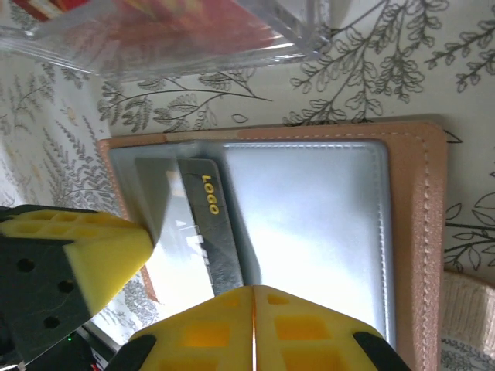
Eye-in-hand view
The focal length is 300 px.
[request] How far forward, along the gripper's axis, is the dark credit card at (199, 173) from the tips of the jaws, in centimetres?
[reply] 3.8
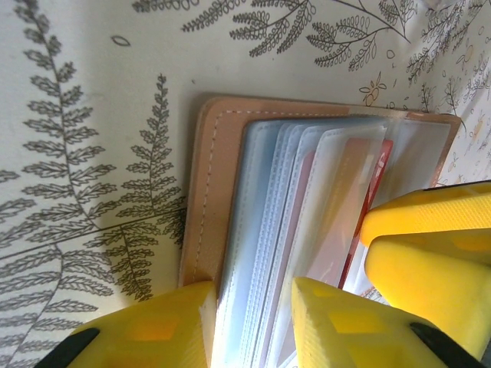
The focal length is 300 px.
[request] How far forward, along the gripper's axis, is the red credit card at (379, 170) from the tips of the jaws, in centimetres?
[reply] 3.9
